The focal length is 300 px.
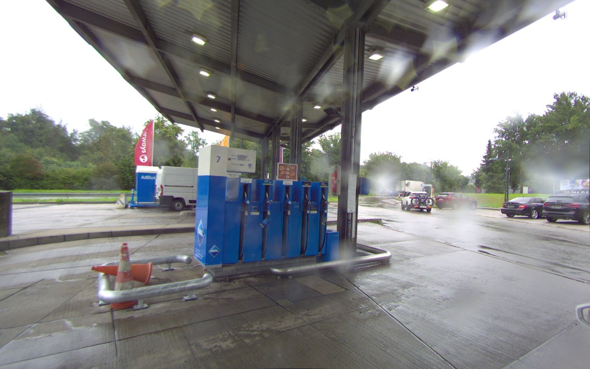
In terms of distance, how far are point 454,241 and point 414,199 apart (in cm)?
1512

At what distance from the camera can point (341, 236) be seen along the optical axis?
6.44 metres

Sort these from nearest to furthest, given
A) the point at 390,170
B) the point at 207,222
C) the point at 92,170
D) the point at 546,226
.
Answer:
the point at 207,222, the point at 546,226, the point at 92,170, the point at 390,170

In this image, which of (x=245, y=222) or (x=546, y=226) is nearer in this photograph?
(x=245, y=222)

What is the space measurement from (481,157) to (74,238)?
5263 centimetres

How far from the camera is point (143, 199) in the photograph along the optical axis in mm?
18714

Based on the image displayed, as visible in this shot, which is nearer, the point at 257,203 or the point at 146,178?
the point at 257,203

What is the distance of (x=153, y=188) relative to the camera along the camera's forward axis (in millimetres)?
18957

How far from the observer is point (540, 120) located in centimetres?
4321

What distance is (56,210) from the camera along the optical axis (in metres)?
14.6

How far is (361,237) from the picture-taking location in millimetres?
8754

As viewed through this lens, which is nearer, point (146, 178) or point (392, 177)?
point (146, 178)

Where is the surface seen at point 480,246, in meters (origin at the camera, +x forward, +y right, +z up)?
(8.01, 4.85, -1.51)

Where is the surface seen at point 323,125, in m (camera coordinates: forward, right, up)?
(19.92, 1.72, 3.88)

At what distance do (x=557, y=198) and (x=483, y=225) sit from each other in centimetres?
812

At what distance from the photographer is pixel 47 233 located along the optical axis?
742 cm

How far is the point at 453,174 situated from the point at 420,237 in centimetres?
7932

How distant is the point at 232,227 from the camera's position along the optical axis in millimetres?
4810

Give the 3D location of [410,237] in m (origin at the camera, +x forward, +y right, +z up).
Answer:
(8.94, 3.35, -1.44)

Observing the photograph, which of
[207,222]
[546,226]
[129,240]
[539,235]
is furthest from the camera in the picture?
[546,226]

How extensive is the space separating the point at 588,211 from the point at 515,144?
3645 cm

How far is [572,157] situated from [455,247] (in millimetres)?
46176

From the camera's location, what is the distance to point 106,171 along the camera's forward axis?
3741cm
